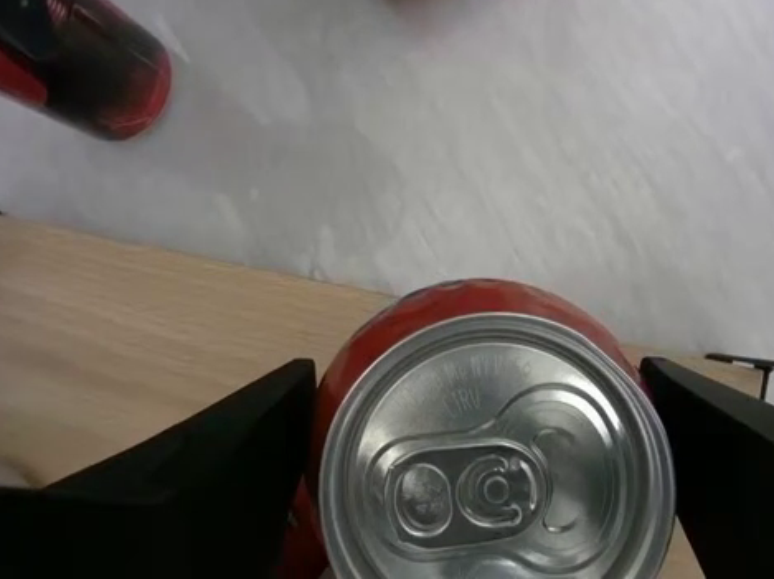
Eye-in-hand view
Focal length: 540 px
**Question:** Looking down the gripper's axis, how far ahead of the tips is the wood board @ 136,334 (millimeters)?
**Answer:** around 117mm

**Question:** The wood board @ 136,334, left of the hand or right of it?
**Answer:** left

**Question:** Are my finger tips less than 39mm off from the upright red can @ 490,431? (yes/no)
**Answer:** yes

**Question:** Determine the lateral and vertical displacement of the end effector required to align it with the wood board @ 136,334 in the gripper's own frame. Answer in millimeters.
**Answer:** left: 136mm, down: 44mm

